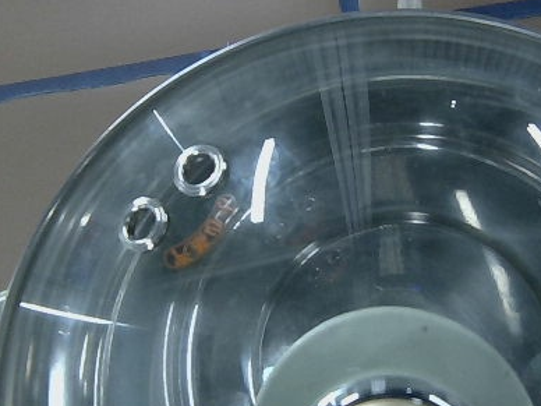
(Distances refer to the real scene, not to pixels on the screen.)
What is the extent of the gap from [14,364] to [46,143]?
18.6cm

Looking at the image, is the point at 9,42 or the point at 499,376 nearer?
the point at 499,376

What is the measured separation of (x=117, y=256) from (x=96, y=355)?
0.110ft

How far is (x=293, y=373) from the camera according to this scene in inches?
6.00

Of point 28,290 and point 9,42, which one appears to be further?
point 9,42

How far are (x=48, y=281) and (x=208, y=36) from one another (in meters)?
0.18

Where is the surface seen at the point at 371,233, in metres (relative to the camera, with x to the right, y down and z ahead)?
(0.043, 0.013, 0.273)

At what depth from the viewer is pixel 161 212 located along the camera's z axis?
22.0 centimetres

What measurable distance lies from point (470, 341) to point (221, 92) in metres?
0.11

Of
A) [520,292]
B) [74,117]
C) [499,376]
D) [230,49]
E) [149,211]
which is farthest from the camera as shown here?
[74,117]

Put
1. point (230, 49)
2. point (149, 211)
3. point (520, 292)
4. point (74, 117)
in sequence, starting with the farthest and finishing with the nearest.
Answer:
point (74, 117), point (520, 292), point (149, 211), point (230, 49)

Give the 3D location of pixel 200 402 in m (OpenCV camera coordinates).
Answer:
(-0.028, 0.079, 0.259)

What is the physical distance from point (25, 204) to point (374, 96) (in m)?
0.22

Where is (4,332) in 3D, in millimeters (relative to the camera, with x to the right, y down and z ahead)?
(-79, 39, 200)

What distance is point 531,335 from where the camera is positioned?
10.08 inches

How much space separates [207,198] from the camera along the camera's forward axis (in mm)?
227

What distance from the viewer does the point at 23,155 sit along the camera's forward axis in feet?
1.20

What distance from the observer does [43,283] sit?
20.5 centimetres

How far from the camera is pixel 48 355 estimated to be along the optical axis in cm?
20.8

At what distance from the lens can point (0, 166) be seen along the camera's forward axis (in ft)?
1.21

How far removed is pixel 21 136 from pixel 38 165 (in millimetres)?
19

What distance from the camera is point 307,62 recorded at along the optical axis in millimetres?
206
